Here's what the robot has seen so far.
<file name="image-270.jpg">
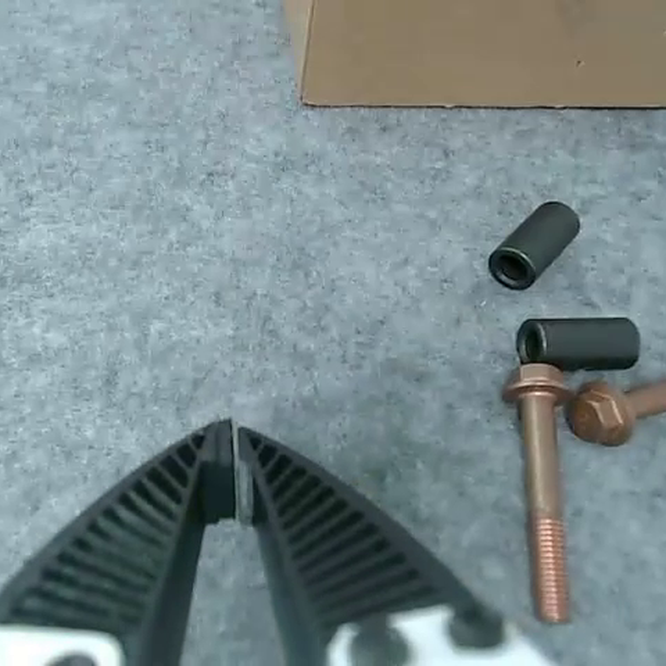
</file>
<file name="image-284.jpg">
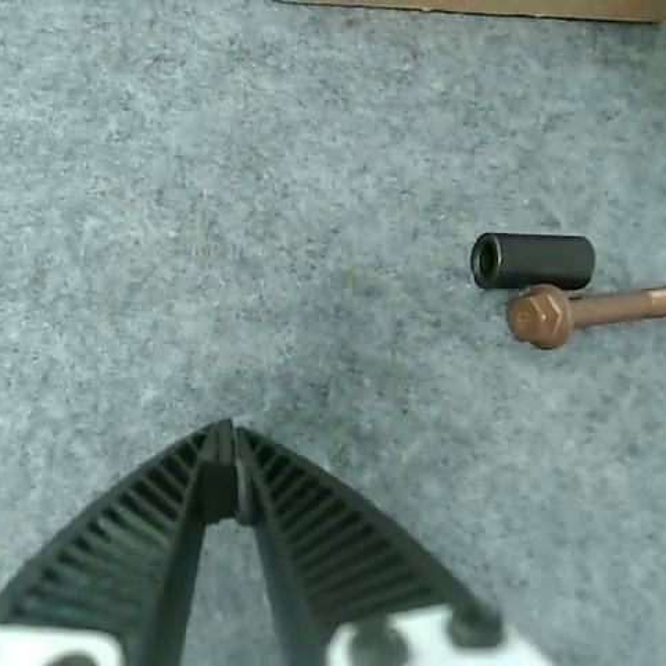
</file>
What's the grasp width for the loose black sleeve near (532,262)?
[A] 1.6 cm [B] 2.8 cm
[A] 1.6 cm
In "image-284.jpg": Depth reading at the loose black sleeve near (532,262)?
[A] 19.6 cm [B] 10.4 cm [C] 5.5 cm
[A] 19.6 cm
